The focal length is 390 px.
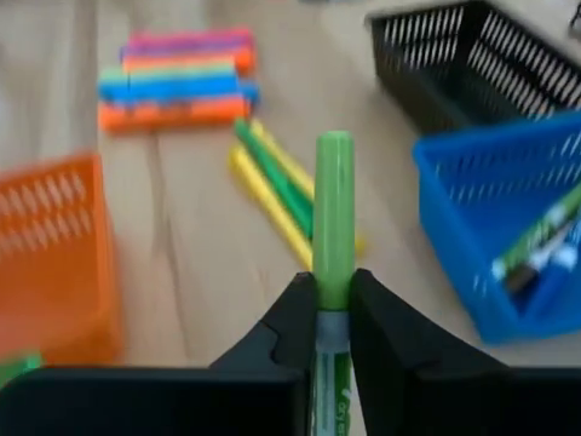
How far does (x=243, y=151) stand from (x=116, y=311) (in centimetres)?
14.3

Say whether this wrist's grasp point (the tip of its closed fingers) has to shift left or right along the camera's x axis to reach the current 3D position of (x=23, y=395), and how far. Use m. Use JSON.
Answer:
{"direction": "left", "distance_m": 0.034}

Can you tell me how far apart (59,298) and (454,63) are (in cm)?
36.1

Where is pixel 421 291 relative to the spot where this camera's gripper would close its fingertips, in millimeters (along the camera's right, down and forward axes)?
(65, 23, 115)

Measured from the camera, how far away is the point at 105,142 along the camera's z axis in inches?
12.21

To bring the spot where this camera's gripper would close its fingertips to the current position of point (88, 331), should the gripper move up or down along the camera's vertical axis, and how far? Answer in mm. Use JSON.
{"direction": "down", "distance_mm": 29}

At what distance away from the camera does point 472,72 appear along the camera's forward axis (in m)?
0.35

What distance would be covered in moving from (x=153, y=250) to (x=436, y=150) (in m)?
0.18

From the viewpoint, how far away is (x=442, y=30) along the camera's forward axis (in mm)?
334

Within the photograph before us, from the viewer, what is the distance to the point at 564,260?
206mm

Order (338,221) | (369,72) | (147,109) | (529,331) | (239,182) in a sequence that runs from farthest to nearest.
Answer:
(369,72)
(147,109)
(239,182)
(529,331)
(338,221)

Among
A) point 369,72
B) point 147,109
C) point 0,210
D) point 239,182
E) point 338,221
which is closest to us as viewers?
point 338,221

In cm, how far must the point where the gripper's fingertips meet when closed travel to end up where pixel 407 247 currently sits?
14.7

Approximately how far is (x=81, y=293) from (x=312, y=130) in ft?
0.65

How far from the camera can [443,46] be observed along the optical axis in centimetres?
34.4

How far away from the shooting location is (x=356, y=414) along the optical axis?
0.612 feet

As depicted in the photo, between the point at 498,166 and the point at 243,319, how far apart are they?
174mm

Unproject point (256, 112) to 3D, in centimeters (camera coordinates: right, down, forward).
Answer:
(-2.9, -8.8, 32.6)

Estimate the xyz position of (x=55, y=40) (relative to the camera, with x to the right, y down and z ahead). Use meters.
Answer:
(-0.249, -0.187, 0.411)

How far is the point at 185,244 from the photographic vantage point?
0.25m

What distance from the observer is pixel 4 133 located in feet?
1.05

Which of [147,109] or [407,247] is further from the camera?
[147,109]

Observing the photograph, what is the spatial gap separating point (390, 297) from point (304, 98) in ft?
0.91

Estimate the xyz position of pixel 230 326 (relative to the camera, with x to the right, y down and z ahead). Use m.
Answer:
(-0.033, 0.060, 0.215)

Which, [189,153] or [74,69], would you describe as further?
[74,69]

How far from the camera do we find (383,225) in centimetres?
25.3

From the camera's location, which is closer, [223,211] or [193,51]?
[223,211]
